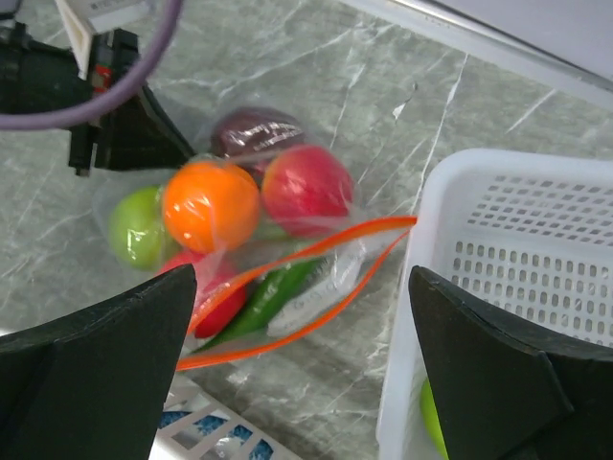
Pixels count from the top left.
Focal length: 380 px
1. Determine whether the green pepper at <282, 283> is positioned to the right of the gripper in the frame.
No.
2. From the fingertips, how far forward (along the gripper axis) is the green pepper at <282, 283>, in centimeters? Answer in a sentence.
Depth-wise, along the approach, the green pepper at <282, 283> lies in front of the fingers by 8.2 centimeters.
